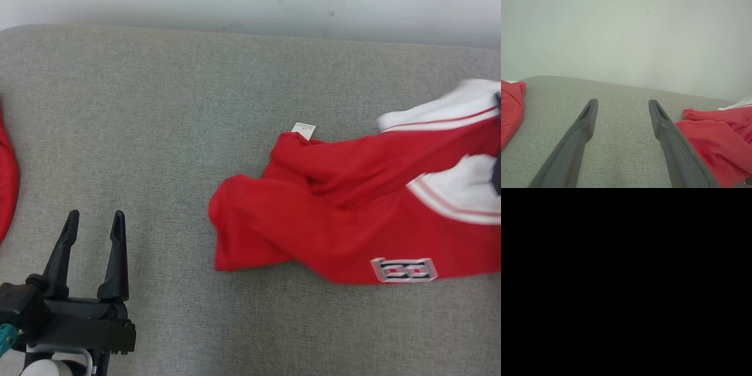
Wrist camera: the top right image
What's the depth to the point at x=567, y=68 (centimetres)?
57.2 cm.
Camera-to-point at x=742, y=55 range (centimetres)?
58.4 cm.
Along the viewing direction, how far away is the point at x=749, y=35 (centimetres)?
54.8 cm.
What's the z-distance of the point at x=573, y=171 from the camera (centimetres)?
6.0 cm.
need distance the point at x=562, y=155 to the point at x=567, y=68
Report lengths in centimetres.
58.7 cm.
